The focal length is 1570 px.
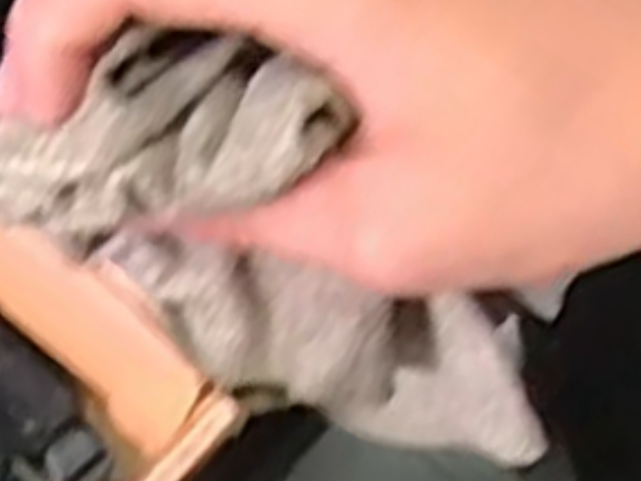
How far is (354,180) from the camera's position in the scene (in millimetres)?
285

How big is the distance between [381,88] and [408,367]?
0.10m

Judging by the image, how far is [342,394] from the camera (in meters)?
0.33

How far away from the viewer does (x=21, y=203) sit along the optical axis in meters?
0.29

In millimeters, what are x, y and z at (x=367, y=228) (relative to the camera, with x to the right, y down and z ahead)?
(8, -2, 288)

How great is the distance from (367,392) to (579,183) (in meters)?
0.07

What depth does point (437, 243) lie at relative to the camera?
0.29 metres

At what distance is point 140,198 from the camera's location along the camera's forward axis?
291 mm

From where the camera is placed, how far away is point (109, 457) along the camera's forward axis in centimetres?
40.9

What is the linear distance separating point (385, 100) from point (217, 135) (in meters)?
0.03

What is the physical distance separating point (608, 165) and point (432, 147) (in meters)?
0.03

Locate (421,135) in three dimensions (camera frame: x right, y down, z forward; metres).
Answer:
(0.017, -0.018, 0.281)

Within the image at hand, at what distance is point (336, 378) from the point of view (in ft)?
1.06

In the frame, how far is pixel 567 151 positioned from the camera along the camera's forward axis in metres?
0.29

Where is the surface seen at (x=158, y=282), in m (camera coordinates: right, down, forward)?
(-0.034, 0.009, 0.329)

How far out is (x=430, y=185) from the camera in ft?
0.94
